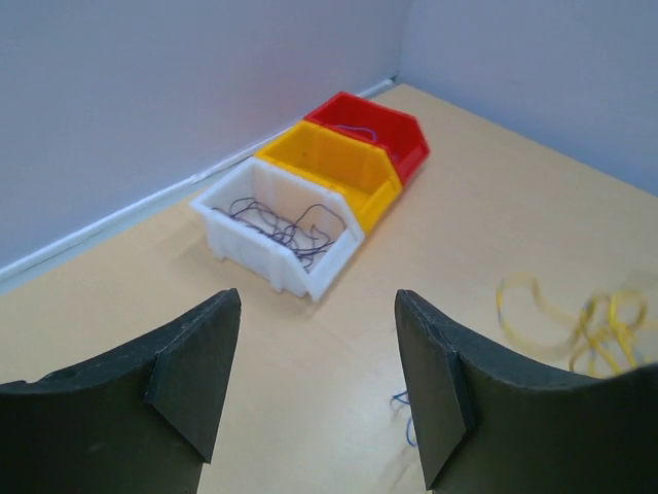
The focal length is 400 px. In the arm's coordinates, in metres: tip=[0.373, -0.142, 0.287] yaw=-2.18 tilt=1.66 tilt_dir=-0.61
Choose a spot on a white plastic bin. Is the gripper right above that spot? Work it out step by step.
White plastic bin: pixel (289, 195)
Going straight down, the gripper lands at: (304, 493)
Gap right in the image ≈ -0.034 m
Gap up in the image ≈ 0.331 m
Image right, in the arm's axes = (cos(yaw), sin(yaw)) = (cos(-2.18), sin(-2.18)) = (-0.572, -0.820)
Image up, in the arm's axes = (-sin(yaw), cos(yaw)) = (0.820, -0.572)
Move = gap right × image right + gap up × image up = -0.034 × (-0.572, -0.820) + 0.331 × (0.820, -0.572) = (0.291, -0.161) m
Goal = tip + move = (0.373, -0.142) + (0.291, -0.161) = (0.664, -0.303) m
Distance to move = √(0.291² + (-0.161)²) = 0.333 m
Lined up (within 0.02 m)? 0.333 ≥ 0.02, so no
